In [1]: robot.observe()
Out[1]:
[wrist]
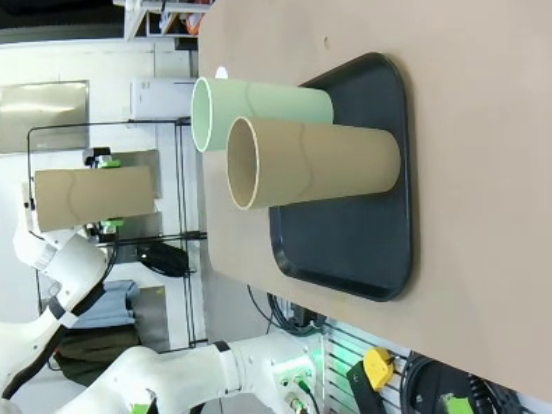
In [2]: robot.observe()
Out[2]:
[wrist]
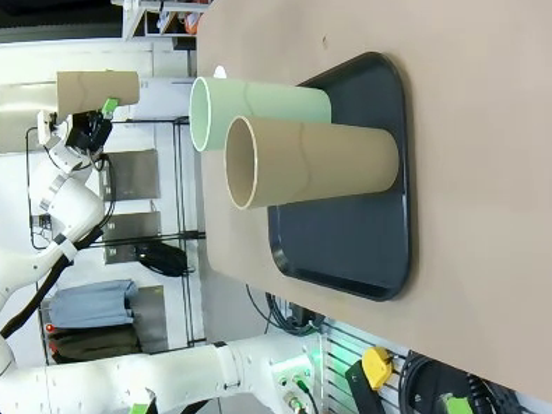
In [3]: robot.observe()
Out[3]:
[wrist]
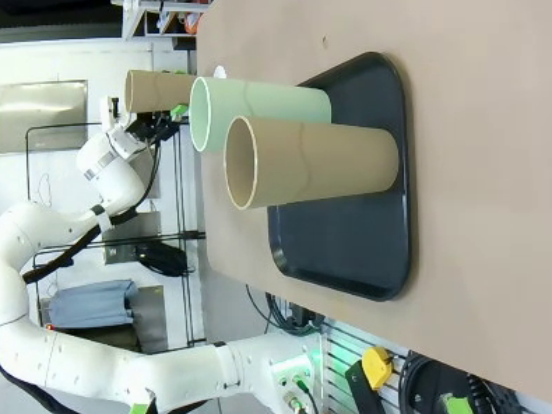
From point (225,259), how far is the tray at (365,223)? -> Around 0.537 metres
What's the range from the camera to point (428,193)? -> Around 0.462 metres
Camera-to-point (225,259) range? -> Around 1.048 metres
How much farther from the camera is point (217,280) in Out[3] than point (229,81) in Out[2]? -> 3.457 metres
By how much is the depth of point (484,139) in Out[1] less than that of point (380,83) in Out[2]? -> 0.121 metres
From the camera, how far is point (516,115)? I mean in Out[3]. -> Around 0.361 metres
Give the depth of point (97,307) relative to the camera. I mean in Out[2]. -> Around 3.935 metres
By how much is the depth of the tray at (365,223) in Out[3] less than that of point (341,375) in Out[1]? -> 0.343 metres
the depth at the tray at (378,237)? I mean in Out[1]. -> Around 0.541 metres
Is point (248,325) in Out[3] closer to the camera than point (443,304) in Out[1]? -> No
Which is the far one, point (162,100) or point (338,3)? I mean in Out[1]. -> Point (162,100)
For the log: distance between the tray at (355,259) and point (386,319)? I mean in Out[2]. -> Around 0.085 metres
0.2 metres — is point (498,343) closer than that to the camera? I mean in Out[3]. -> No
